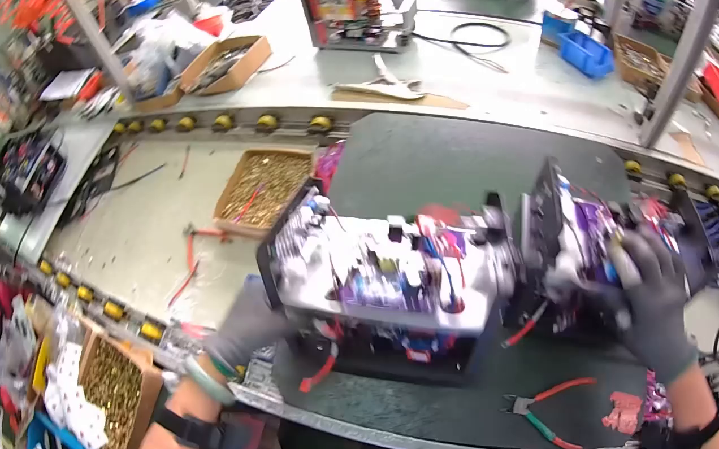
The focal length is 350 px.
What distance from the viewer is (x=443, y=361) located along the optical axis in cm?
44.7

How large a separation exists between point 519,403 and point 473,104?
0.602 metres

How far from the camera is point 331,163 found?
73.8 cm

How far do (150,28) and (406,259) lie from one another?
118.3 centimetres

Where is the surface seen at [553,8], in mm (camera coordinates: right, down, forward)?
(732, -834, 974)

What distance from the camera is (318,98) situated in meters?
0.804

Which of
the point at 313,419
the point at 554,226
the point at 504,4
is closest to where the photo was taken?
the point at 554,226

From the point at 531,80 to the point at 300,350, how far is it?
79.9 centimetres

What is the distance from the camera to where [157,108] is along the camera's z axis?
3.000 ft

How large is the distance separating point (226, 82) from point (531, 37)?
2.984ft

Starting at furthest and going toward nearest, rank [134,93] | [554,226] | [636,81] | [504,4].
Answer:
[504,4], [134,93], [636,81], [554,226]

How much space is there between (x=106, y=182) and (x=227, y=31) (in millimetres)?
704

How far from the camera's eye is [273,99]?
83.7cm

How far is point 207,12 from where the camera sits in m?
1.052

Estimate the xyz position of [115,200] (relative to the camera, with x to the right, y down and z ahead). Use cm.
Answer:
(-75.1, -8.0, 87.2)

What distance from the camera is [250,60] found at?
86.5cm

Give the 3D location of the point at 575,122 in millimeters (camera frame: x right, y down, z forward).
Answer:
(480, -231, 640)

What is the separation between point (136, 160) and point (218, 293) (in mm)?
606

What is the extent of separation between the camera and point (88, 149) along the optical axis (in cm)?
92.6

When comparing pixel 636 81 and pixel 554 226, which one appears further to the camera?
pixel 636 81

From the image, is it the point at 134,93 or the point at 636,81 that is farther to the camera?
the point at 134,93

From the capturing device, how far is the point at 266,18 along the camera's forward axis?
1149 millimetres

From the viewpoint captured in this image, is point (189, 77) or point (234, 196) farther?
point (189, 77)
